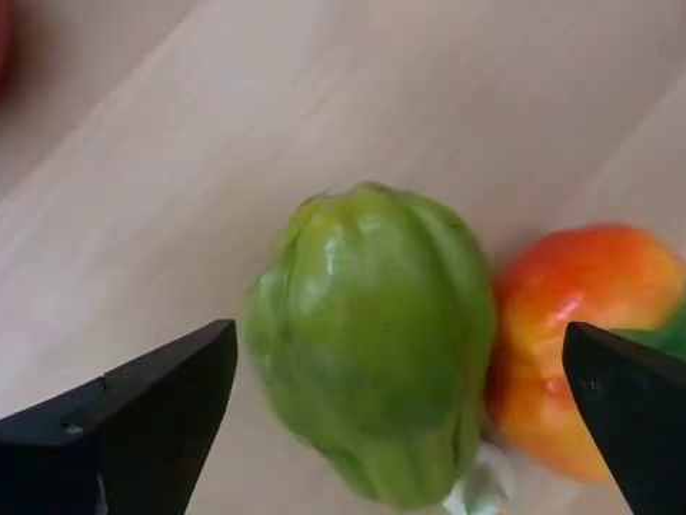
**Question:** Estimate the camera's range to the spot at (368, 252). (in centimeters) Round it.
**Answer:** 11 centimeters.

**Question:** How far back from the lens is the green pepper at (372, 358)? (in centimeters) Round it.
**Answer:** 11 centimeters.

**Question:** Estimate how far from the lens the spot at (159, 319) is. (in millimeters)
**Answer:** 154 millimeters.

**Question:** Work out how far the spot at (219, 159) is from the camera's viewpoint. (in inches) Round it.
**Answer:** 6 inches.

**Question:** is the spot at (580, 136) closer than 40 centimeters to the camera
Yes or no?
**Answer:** Yes.

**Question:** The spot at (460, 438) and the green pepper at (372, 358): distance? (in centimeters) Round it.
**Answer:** 5 centimeters.

